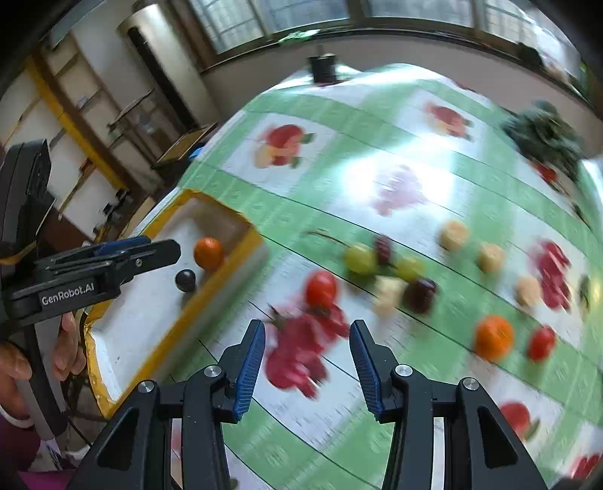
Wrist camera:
What's the camera depth reading for the spot at pixel [461, 358]?
[A] 0.147 m [B] 0.249 m
[A]

Distance of the spot at pixel [260, 439] from camera < 0.08 m?
[A] No [B] Yes
[A]

How far off is the spot at pixel [358, 117] from whoever took this picture?
[A] 0.183 m [B] 0.111 m [C] 0.299 m
[C]

